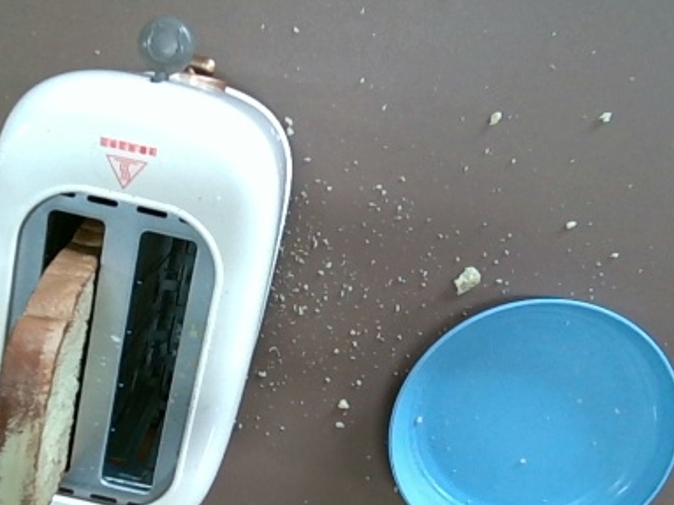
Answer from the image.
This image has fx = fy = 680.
Question: Report the depth value at pixel (x=370, y=380).
Answer: 47.9 centimetres

Question: Estimate the true distance between pixel (x=653, y=80) and pixel (x=370, y=380).
Answer: 25.9 centimetres

Question: Which is further into the scene, pixel (x=208, y=37) or pixel (x=572, y=435)?
Answer: Pixel (x=572, y=435)

Question: camera to pixel (x=368, y=410) distance pls
Answer: 48.4 centimetres

